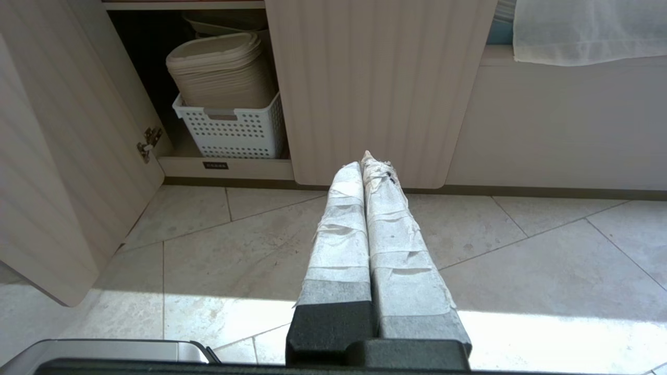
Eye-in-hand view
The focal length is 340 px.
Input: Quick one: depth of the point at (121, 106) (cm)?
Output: 78.0 centimeters
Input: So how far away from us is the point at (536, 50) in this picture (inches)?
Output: 25.0 inches
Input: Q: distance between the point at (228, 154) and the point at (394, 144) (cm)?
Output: 45.1 centimeters
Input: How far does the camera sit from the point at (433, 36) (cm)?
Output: 60.5 centimeters
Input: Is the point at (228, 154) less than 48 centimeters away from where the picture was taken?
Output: no
